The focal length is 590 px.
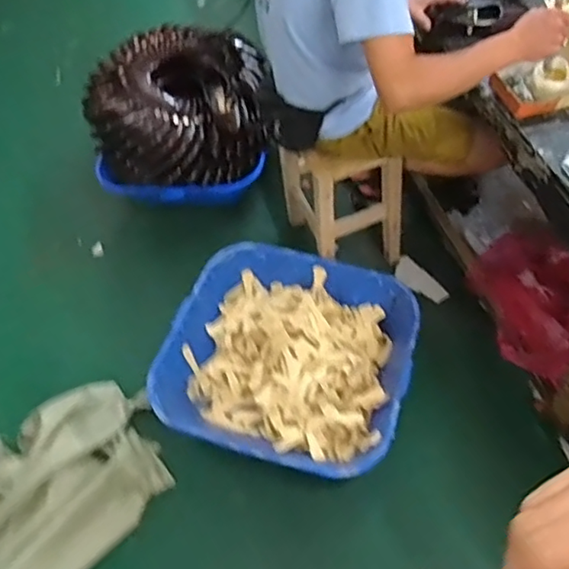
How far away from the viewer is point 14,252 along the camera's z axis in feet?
6.448

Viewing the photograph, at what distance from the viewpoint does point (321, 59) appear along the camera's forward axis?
43.84 inches

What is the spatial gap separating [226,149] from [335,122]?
536 millimetres

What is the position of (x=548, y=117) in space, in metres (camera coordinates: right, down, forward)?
(0.531, -0.335, 1.101)

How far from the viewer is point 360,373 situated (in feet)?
4.931

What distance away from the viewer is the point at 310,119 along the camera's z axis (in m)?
1.271

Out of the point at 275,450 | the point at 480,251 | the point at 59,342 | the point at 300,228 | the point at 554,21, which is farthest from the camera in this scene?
the point at 300,228

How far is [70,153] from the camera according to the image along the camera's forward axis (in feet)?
7.227

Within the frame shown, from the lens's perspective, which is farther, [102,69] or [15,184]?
[15,184]

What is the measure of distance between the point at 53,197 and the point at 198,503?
1.155 meters

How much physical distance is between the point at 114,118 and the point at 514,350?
128.2cm

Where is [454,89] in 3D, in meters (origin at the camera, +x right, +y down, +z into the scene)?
(0.296, -0.340, 0.968)

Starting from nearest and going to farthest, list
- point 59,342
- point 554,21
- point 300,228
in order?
point 554,21 → point 59,342 → point 300,228

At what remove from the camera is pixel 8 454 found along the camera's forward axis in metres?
1.580

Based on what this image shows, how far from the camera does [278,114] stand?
50.59 inches

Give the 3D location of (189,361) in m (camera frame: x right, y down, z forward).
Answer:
(-0.235, 0.186, 1.570)

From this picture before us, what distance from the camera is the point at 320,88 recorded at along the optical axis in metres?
1.179

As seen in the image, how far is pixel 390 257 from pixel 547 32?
0.879m

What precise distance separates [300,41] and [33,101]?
171.1 centimetres

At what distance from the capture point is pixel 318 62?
1124mm

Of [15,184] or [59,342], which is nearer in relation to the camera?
[59,342]

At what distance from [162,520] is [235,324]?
1.557ft
